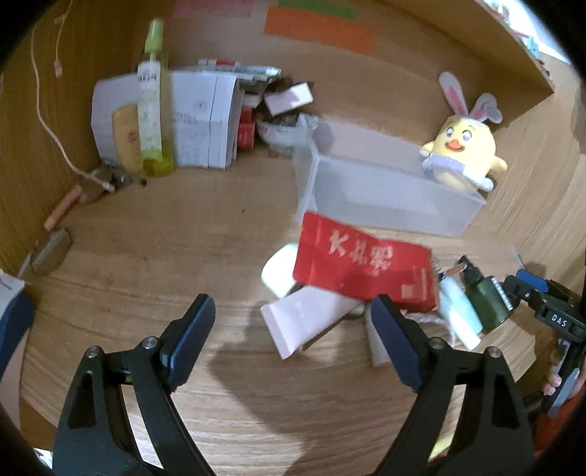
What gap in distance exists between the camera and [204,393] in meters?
0.106

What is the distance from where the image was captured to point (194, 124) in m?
0.248

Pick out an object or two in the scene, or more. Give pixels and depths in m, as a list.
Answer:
- pale pink box [307,322]: 0.127 m
- red packet [362,267]: 0.158 m

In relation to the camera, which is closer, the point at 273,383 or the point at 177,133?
the point at 273,383

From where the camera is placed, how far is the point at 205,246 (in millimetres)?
194

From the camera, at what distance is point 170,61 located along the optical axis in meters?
0.277

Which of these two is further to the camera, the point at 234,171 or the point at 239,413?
the point at 234,171

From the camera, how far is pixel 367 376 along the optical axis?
0.423ft

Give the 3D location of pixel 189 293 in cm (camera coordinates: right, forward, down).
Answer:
(-7.9, 15.8, 4.3)

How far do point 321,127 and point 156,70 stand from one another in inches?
9.69

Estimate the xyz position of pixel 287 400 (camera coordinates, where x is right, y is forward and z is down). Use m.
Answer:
(-0.003, 0.113, 0.101)

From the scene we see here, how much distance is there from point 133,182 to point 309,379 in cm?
30.6

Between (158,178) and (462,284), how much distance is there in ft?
1.357

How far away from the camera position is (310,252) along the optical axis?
0.487 ft

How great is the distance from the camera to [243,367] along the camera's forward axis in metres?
0.125

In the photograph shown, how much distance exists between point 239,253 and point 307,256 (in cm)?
7.4

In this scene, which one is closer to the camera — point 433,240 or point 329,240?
point 329,240

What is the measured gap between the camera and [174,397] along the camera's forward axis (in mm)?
99
